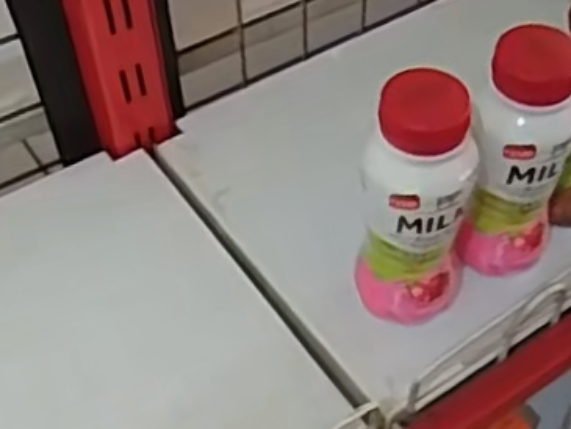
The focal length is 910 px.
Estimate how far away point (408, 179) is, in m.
0.41
